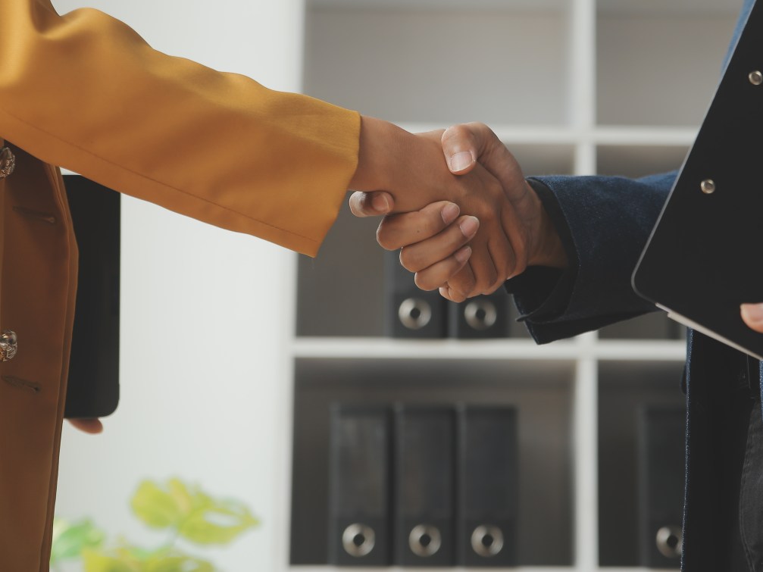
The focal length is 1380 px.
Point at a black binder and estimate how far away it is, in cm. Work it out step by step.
Location: (424, 486)
Edge pixels: (424, 407), (424, 567)
Size in pixels = 567 − 407 = 160 px
True size ≈ 24.0 cm
Distance from the camera = focal length × true size ÷ size in pixels = 1380 × 24.0 ÷ 160 = 207.0 cm
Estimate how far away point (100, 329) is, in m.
1.40
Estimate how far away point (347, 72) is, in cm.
250.1
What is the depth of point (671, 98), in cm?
251.8
